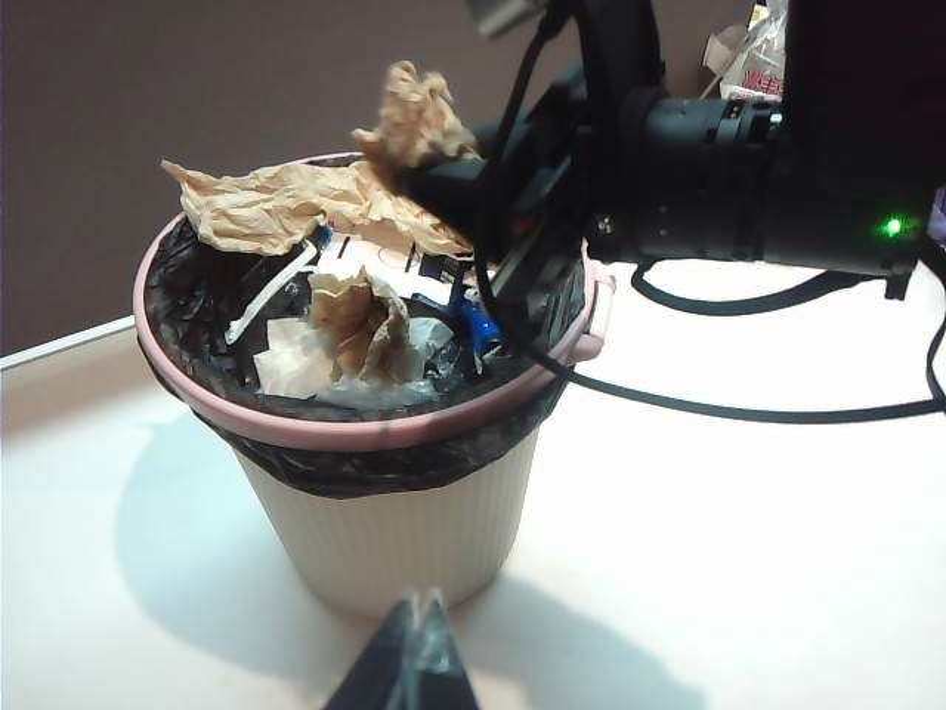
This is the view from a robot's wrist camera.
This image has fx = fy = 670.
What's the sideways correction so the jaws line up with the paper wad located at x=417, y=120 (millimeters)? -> 22 mm left to line up with the paper wad located at x=417, y=120.
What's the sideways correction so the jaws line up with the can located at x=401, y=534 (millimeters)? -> 42 mm left to line up with the can located at x=401, y=534.
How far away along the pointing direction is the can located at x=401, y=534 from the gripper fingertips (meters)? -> 0.227 m or so.
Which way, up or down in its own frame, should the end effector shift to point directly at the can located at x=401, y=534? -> For pointing at the can located at x=401, y=534, the required vertical shift in the tool frame is down.
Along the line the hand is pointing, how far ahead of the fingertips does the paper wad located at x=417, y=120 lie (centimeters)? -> Still 23.0 cm.
